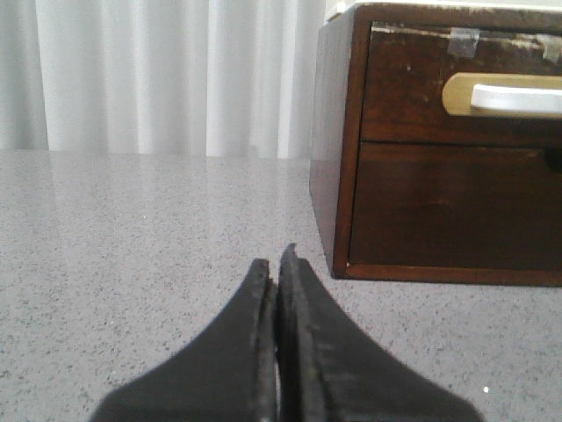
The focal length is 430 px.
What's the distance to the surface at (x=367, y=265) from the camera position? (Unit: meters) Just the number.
0.351

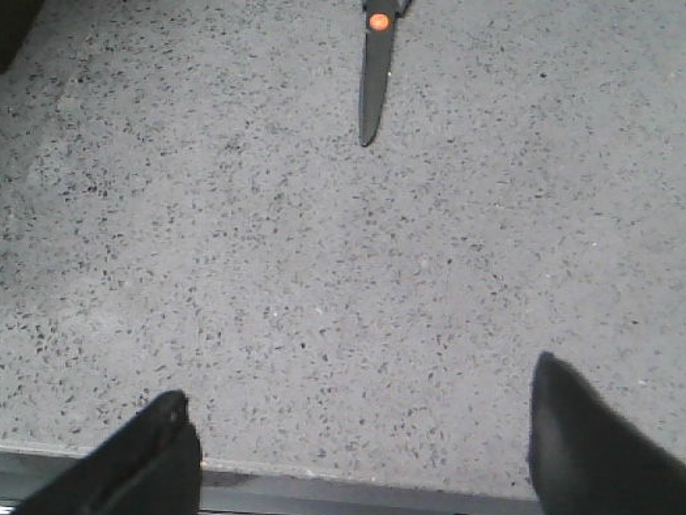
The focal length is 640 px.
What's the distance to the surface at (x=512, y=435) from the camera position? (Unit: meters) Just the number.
0.242

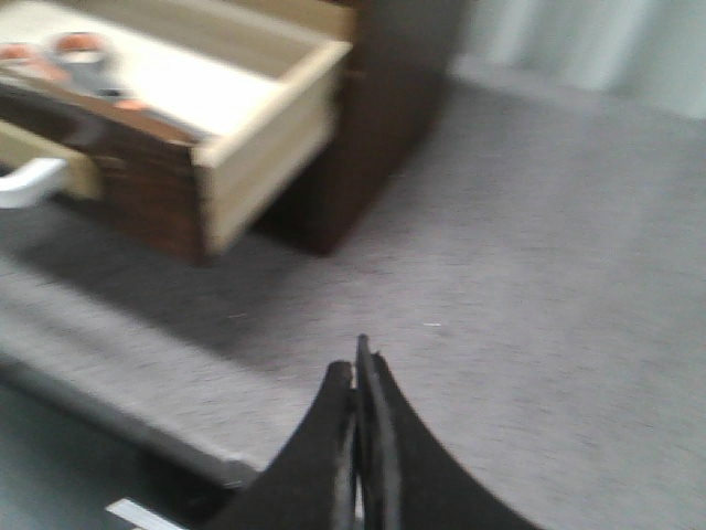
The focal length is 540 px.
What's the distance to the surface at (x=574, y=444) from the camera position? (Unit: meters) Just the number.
0.350

